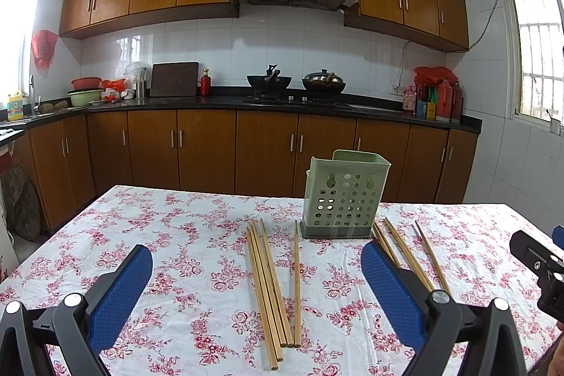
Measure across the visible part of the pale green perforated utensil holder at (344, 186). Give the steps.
Real span ≈ 15.3 cm
Opposite edges: (340, 238), (351, 150)
Apparent span = √((351 − 340)² + (238 − 150)²) = 89 px
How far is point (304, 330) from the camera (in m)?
0.23
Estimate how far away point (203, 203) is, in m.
0.50
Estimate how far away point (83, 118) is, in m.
1.48
